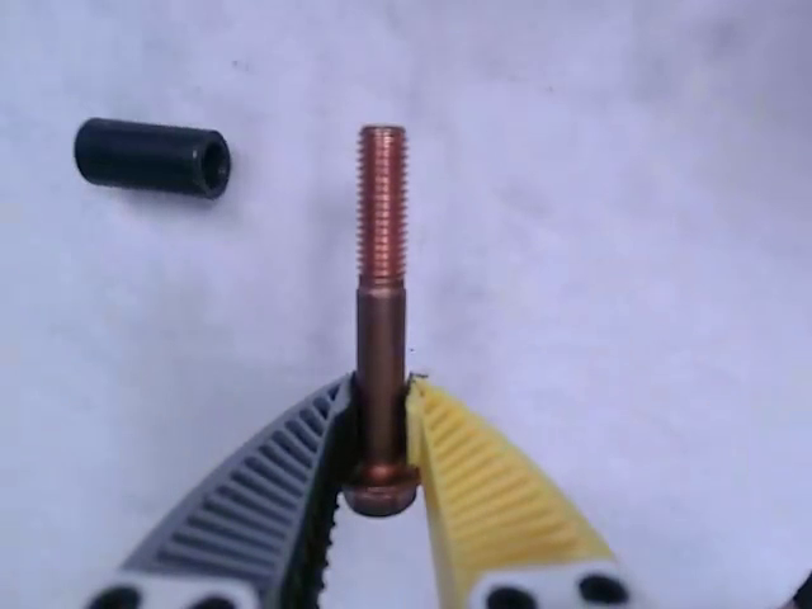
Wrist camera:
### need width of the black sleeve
approx. 17 millimetres

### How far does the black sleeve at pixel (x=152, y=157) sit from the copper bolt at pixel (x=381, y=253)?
approx. 74 millimetres

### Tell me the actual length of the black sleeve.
approx. 39 millimetres

